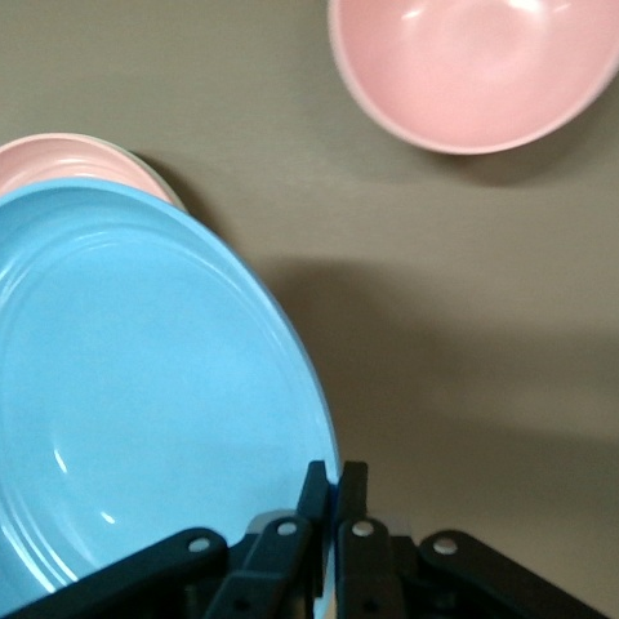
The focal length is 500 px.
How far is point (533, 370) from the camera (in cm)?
28.5
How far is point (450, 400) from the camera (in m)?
0.30
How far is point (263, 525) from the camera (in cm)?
12.5
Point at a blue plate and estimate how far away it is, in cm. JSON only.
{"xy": [142, 402], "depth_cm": 18.5}
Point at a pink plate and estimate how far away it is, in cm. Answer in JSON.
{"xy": [461, 76], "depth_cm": 26.4}
